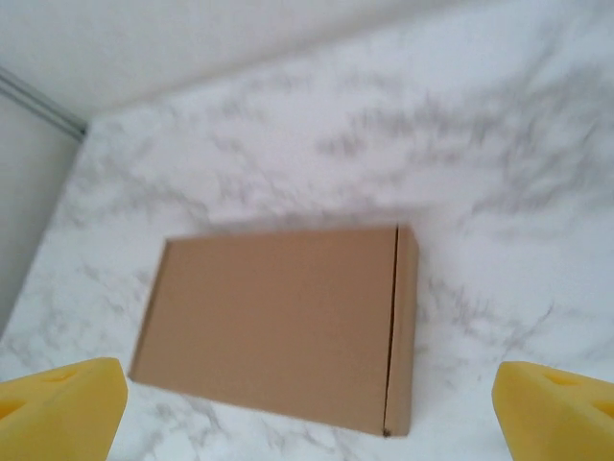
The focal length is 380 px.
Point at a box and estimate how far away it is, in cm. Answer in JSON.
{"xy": [291, 324], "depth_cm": 32.2}
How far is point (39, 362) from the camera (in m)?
0.554
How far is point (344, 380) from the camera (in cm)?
28.3
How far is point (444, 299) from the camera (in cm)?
32.4
